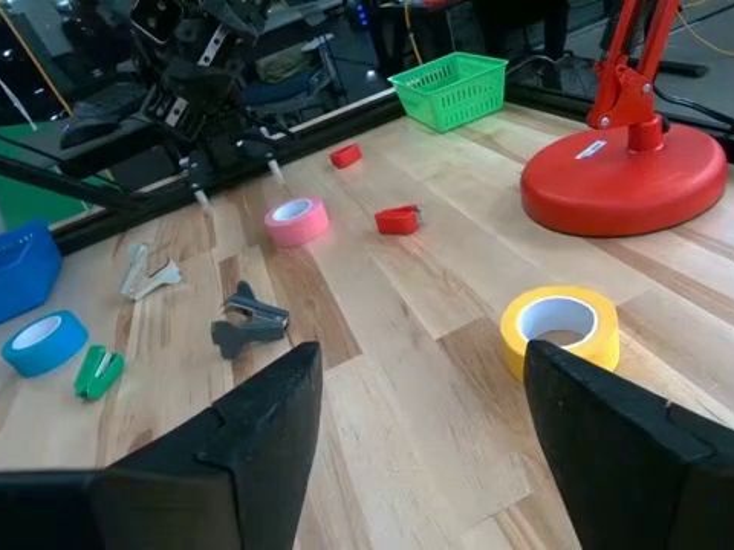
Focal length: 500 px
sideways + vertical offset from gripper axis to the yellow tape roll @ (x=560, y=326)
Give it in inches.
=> right: 3.5 and down: 2.7
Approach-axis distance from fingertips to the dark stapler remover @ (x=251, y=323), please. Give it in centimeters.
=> 23.5
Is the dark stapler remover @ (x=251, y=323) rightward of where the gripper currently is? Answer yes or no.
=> No.
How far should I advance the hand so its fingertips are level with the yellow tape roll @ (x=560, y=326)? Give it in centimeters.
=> 15.7
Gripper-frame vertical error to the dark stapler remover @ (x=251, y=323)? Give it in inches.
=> down: 4.2
